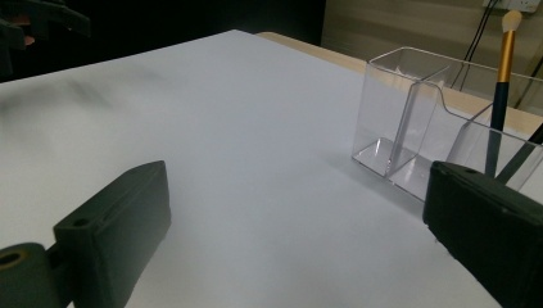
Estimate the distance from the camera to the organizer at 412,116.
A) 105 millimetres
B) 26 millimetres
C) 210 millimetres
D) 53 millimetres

C)

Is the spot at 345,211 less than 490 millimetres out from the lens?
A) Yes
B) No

A)

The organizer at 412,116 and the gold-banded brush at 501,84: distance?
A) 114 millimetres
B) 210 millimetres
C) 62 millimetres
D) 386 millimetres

C)

